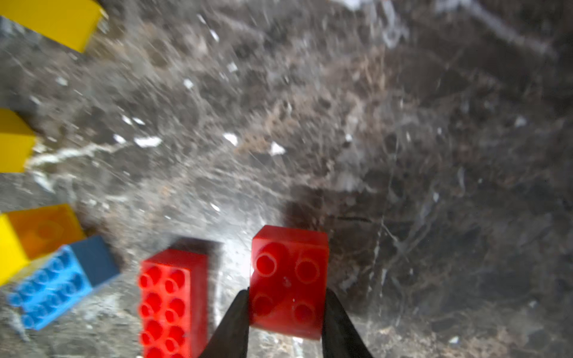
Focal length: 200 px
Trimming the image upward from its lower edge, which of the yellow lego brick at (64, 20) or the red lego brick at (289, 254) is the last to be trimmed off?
the yellow lego brick

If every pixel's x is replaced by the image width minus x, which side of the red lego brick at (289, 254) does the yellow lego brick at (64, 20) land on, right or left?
right

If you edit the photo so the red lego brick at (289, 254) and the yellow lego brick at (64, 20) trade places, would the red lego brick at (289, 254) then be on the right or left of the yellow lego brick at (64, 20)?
left

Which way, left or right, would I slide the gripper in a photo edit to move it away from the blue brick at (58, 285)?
right

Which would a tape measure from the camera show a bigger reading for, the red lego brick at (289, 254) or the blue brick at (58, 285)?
the blue brick

